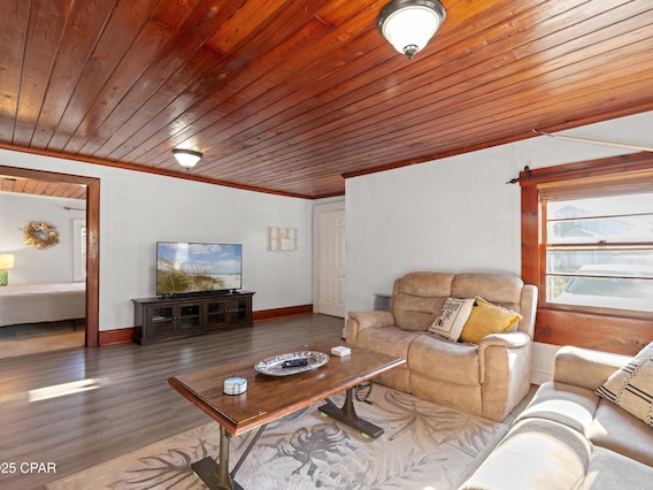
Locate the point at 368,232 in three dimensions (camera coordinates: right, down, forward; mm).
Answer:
(582, -165, 4763)

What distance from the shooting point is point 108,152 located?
4.25m

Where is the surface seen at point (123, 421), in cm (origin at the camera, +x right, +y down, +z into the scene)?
(-146, 128, 260)

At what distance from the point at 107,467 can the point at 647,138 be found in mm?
4321

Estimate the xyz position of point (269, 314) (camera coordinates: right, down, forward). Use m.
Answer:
(-1.03, 1.27, 6.44)

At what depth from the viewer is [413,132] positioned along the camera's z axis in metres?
3.28

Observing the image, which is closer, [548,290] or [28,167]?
[548,290]

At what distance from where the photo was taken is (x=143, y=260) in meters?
5.07

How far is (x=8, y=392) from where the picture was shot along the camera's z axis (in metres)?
3.12

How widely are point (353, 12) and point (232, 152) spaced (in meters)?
2.70

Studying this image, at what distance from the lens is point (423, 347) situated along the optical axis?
2.83 meters

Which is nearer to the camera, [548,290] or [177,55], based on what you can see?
[177,55]

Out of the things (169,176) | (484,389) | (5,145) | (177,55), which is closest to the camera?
(177,55)

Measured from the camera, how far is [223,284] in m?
5.63

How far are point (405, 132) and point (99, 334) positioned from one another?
4.52m

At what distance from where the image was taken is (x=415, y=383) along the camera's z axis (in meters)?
2.91

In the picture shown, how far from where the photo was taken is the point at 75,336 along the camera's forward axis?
518 centimetres

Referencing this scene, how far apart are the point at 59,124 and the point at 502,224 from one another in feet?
14.1

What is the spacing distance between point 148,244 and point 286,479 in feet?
13.6

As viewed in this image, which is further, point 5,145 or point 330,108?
point 5,145

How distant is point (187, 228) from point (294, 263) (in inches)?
84.4

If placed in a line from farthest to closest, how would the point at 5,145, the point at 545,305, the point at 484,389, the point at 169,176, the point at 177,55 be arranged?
the point at 169,176 > the point at 5,145 > the point at 545,305 > the point at 484,389 > the point at 177,55

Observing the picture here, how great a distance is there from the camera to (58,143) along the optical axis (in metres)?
3.93
